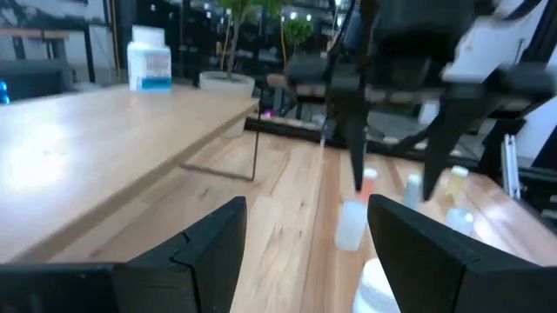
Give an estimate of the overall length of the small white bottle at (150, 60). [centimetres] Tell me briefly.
About 8.3 cm.
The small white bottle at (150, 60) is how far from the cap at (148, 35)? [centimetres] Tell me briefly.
I get 3.1 cm.
